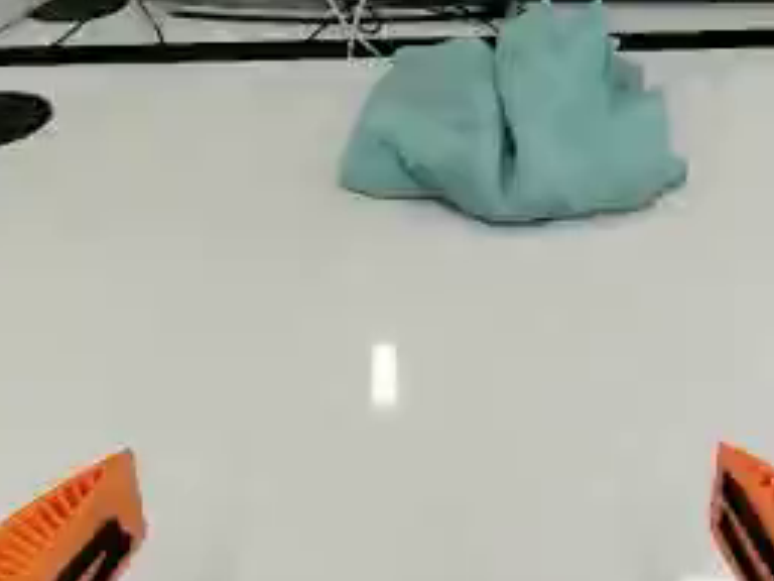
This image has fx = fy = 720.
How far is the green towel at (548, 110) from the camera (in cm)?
48.9
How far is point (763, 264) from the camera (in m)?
0.39
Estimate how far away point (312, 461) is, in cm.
29.1
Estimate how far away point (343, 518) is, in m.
0.27
